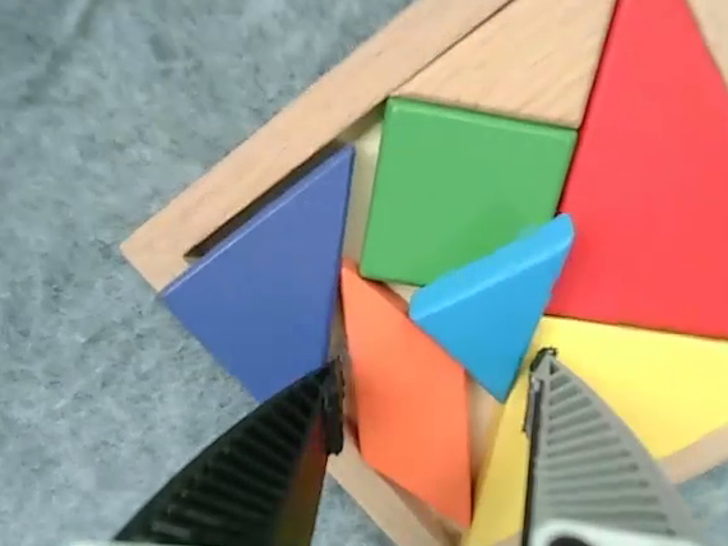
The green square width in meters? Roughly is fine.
0.03 m
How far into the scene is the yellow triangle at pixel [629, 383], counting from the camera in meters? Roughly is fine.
0.12 m
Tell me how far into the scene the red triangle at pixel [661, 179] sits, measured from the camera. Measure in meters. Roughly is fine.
0.11 m
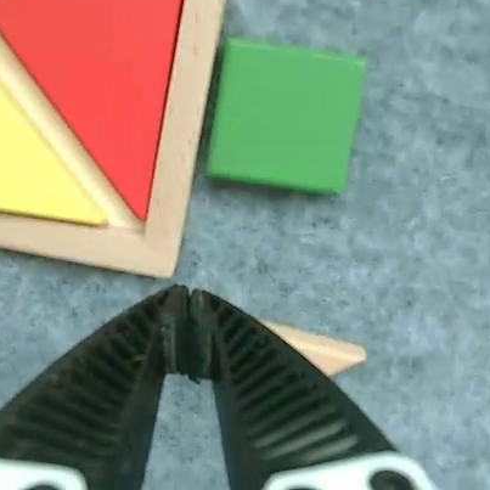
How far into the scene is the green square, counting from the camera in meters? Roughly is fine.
0.14 m
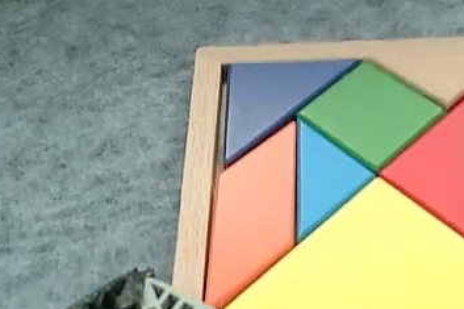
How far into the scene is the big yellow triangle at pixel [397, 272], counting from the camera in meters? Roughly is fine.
0.17 m
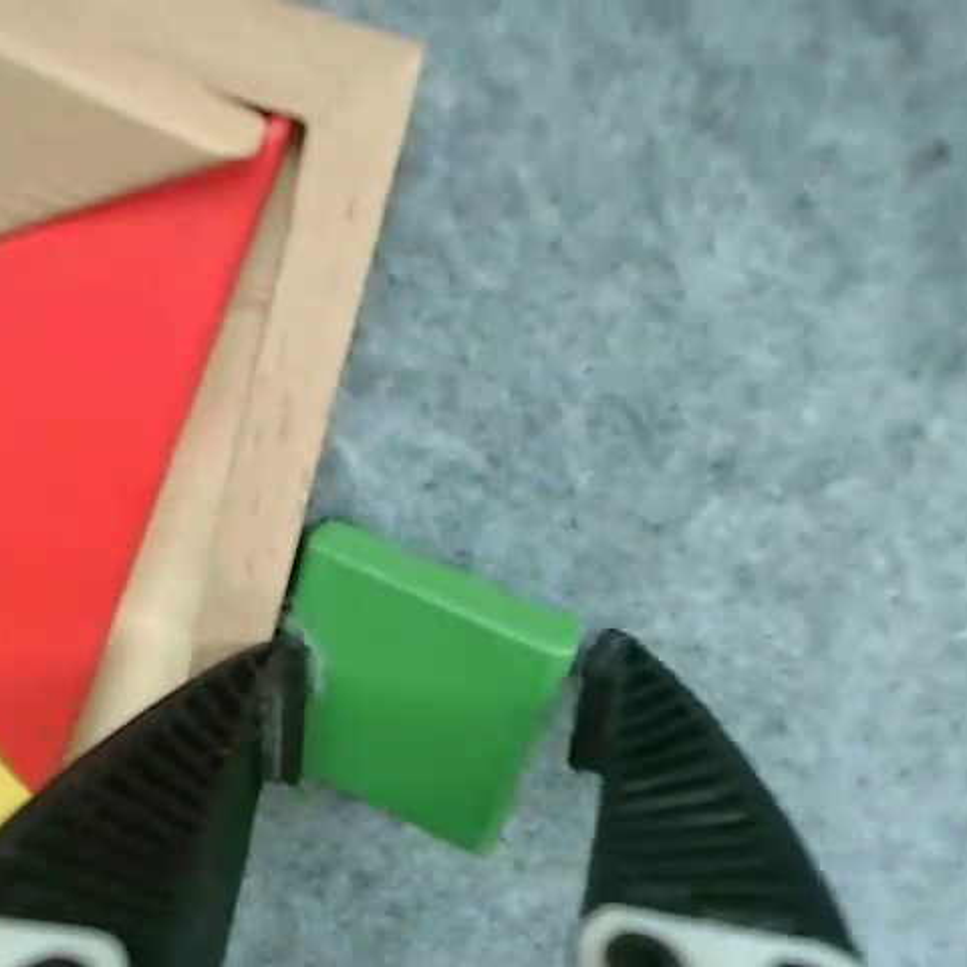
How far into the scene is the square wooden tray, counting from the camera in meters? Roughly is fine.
0.09 m
